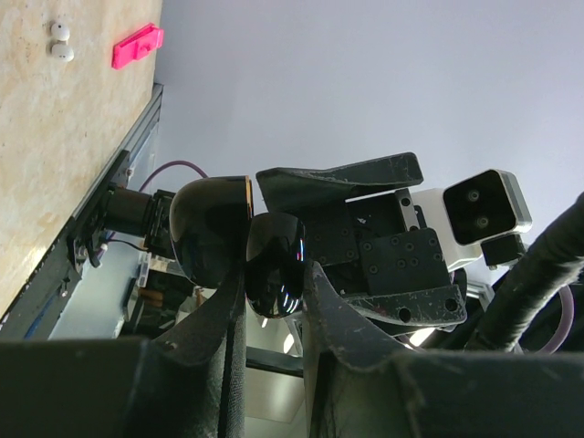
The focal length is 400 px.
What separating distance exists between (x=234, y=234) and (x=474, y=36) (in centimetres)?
71.1

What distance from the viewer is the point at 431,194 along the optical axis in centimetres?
28.0

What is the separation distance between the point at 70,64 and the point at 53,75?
0.103 feet

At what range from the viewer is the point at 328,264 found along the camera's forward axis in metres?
0.25

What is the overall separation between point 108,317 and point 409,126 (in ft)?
2.36

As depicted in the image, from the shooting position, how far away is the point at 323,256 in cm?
25.5

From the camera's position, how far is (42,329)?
42.5cm

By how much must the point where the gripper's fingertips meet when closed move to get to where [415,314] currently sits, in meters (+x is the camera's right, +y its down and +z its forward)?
(0.075, 0.035, 0.076)

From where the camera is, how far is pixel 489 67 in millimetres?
713

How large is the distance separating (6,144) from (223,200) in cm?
23.6

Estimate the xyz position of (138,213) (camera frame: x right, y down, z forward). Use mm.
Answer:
(-208, -8, 523)

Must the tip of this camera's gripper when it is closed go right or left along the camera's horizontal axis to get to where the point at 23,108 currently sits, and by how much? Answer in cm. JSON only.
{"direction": "left", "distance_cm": 19.4}

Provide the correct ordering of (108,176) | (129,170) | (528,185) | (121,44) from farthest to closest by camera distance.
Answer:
1. (528,185)
2. (129,170)
3. (108,176)
4. (121,44)

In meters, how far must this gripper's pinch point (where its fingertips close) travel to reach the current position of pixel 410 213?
0.15

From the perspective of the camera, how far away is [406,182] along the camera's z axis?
257 millimetres

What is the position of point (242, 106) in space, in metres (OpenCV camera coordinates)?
(-0.098, -0.220, 0.769)

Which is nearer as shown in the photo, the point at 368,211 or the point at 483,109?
the point at 368,211

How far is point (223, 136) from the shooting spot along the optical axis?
81.3 cm

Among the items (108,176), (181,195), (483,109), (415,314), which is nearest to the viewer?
(181,195)

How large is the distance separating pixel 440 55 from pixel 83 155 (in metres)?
0.60

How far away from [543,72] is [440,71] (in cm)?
18.3

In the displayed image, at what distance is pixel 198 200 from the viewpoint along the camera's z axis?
0.14 meters

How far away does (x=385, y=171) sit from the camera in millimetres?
254

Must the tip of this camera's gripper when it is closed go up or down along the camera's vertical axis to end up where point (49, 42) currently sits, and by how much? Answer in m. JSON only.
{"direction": "up", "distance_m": 0.156}

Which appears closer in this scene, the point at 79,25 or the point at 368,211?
the point at 368,211

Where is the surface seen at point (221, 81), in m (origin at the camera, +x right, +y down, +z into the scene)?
(-0.134, -0.259, 0.738)

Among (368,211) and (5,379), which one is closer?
(5,379)
